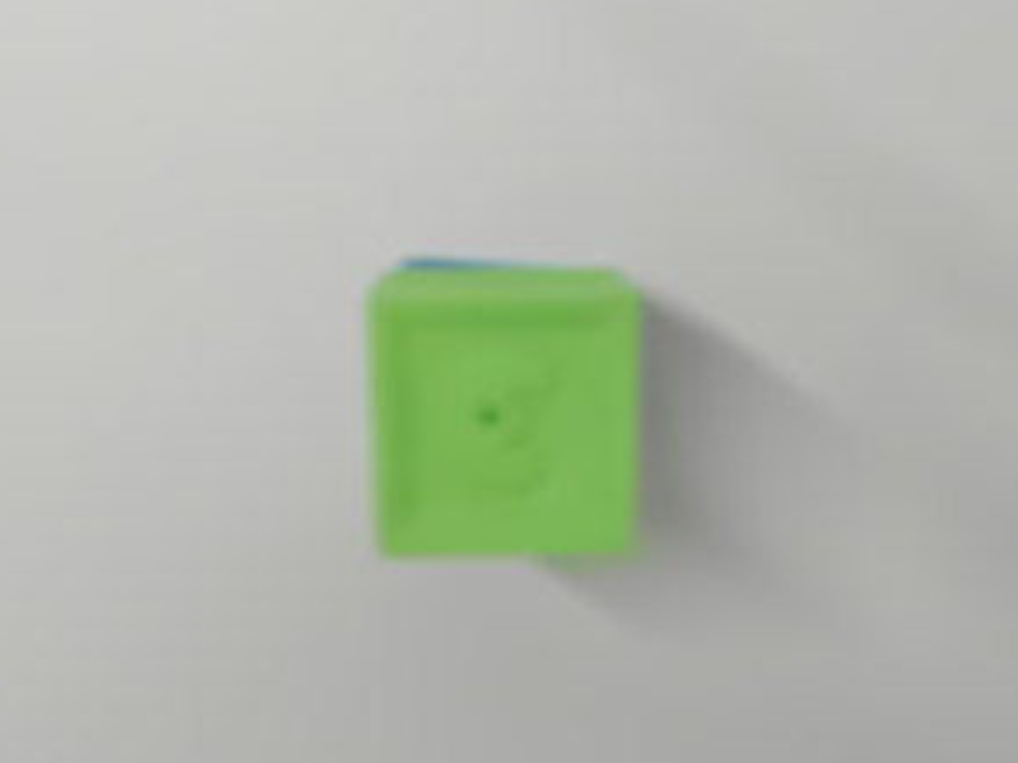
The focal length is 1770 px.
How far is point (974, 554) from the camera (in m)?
0.47
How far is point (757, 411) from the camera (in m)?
0.46
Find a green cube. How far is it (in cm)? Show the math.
Pixel: (505, 369)
Edges: (376, 411), (638, 411)
Apparent size = 638 − 376 = 262 px
Actual size ≈ 5.3 cm
Depth = focal length × actual size ÷ apparent size = 1770 × 5.3 ÷ 262 = 35.8 cm
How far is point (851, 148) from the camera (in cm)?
44.2
